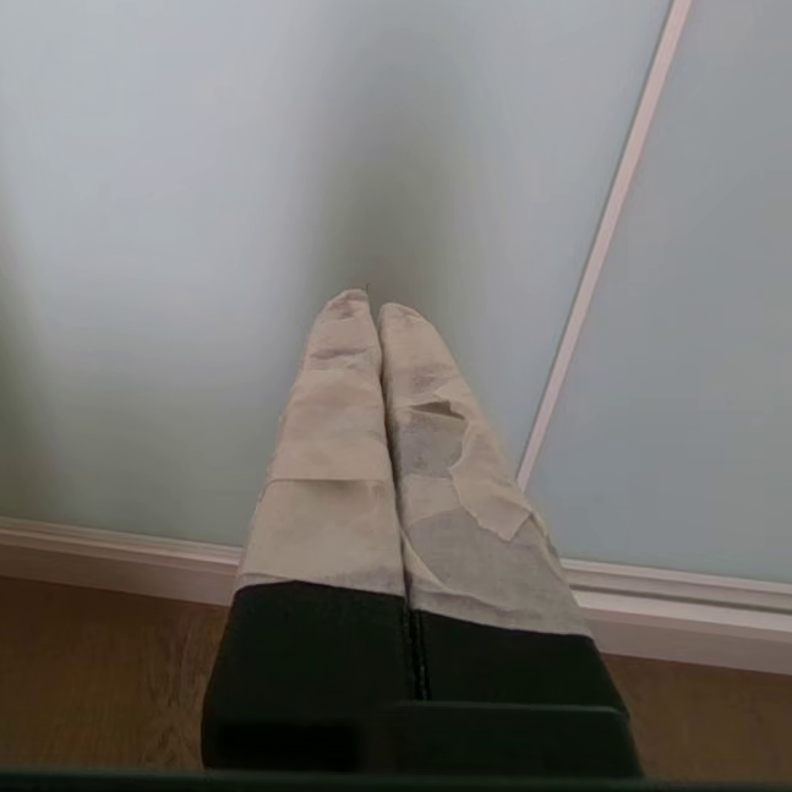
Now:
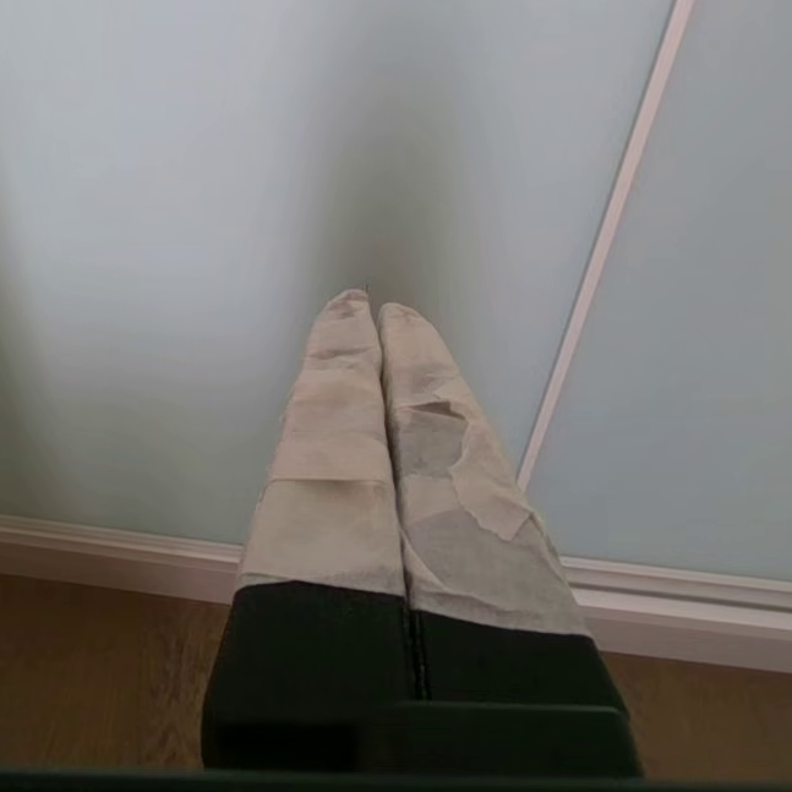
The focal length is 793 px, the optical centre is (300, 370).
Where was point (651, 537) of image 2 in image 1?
[651, 539]
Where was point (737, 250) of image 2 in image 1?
[736, 252]
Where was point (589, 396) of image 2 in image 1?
[589, 397]
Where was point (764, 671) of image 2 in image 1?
[764, 673]
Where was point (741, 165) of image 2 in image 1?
[739, 168]
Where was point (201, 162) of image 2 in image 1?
[202, 165]
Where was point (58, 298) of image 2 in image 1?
[59, 300]
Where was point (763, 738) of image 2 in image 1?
[763, 740]
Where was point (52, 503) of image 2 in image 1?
[53, 505]
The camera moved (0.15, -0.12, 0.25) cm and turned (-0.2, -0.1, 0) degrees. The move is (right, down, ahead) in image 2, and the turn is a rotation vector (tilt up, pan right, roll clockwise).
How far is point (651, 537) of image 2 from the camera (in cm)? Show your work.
In image 1: (651, 539)
Lens distortion: small
With the camera's turn undone = (651, 539) rotated by (0.2, 0.1, 0) degrees = (652, 536)
Shift in x = 652 - 651 = 1 px, too small to triangulate
Depth ≈ 84.5 cm
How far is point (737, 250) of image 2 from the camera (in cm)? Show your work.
In image 1: (736, 252)
Lens distortion: small
With the camera's turn undone = (736, 252) rotated by (0.2, 0.1, 0) degrees = (738, 249)
Shift in x = 738 - 737 = 1 px, too small to triangulate
Depth ≈ 62.2 cm
